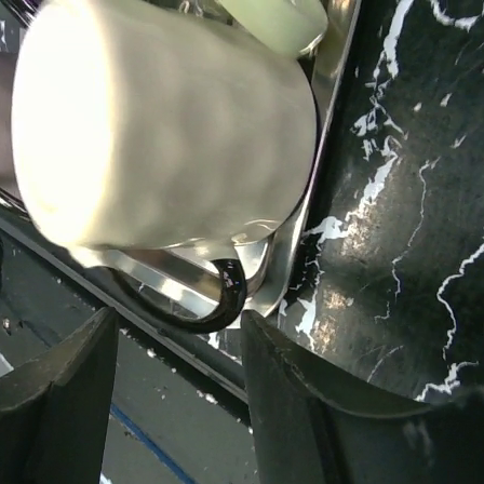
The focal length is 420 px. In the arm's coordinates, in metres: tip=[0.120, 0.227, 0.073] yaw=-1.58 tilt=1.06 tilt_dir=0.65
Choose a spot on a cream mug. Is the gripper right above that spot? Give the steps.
Cream mug: pixel (163, 130)
Where the gripper would land: (270, 298)
Error right in the picture ≈ 0.015 m, ignoring height (the point only appears left of the landing spot because of the viewpoint)
Error up in the picture ≈ 0.060 m
Picture right, in the arm's axes = (cos(yaw), sin(yaw)) = (cos(-1.58), sin(-1.58)) = (-0.009, -1.000)
Picture up, in the arm's axes = (-sin(yaw), cos(yaw)) = (1.000, -0.009)
Move = error right × picture right + error up × picture up = 0.015 × (-0.009, -1.000) + 0.060 × (1.000, -0.009) = (0.060, -0.016) m
New position = tip + move = (0.120, 0.227) + (0.060, -0.016) = (0.180, 0.211) m
Length of the move = √(0.060² + (-0.016)²) = 0.062 m
Lined up (within 0.02 m)? 0.062 ≥ 0.02, so no
